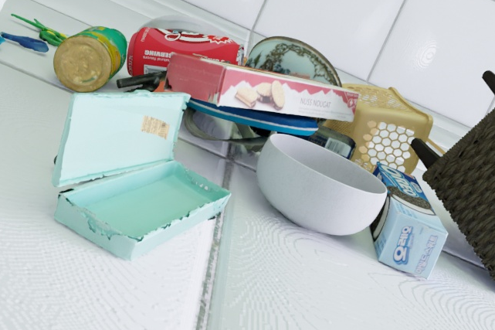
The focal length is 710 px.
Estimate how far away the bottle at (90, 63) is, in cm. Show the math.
Opposite edges: (53, 59), (126, 59)
Physical span ≈ 9.2 cm
Span in pixels = 126 - 53 = 73 px
Depth = focal length · physical span / span in pixels = 710 · 9.2 / 73 = 89.5 cm
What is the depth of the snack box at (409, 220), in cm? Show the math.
Opposite edges: (408, 175), (409, 274)
Physical span ≈ 11.1 cm
Span in pixels = √((409 - 408)² + (274 - 175)²) = 99 px
Depth = focal length · physical span / span in pixels = 710 · 11.1 / 99 = 79.6 cm
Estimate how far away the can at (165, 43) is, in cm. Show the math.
Opposite edges: (126, 59), (243, 46)
Physical span ≈ 15.2 cm
Span in pixels = √((243 - 126)² + (59 - 46)²) = 118 px
Depth = focal length · physical span / span in pixels = 710 · 15.2 / 118 = 91.5 cm
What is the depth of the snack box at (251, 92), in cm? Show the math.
Opposite edges: (166, 72), (354, 112)
Physical span ≈ 21.0 cm
Span in pixels = √((354 - 166)² + (112 - 72)²) = 192 px
Depth = focal length · physical span / span in pixels = 710 · 21.0 / 192 = 77.7 cm
